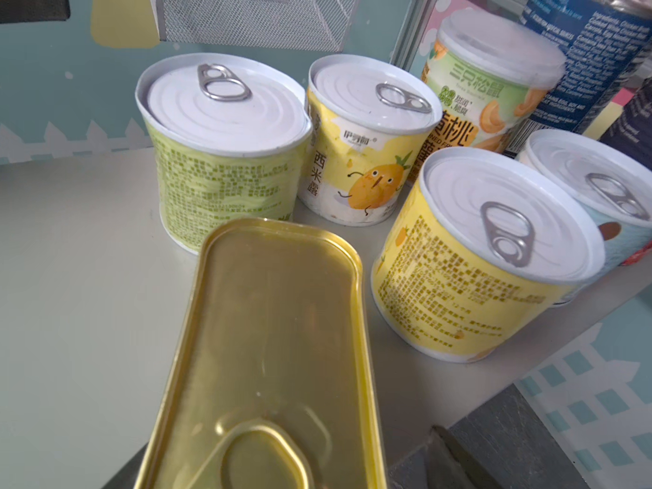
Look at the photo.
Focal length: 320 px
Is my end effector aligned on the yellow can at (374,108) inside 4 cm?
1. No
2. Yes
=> 1.
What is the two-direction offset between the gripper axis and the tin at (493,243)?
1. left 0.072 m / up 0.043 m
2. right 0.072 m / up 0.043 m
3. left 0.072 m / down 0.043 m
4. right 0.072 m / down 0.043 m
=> 2.
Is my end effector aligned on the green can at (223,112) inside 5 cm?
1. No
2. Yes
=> 1.
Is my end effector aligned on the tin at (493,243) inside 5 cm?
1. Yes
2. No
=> 2.
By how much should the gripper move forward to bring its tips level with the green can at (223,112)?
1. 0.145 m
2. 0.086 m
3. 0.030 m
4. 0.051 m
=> 2.
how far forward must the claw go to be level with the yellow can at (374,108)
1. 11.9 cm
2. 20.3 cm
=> 1.
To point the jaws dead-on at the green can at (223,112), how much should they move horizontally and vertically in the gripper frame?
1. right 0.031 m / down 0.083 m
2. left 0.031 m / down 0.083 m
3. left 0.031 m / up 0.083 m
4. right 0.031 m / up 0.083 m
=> 3.
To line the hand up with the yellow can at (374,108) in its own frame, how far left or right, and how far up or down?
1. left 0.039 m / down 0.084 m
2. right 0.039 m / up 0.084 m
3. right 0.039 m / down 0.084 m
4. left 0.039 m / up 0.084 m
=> 2.
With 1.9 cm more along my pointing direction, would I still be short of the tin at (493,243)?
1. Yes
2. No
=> 1.
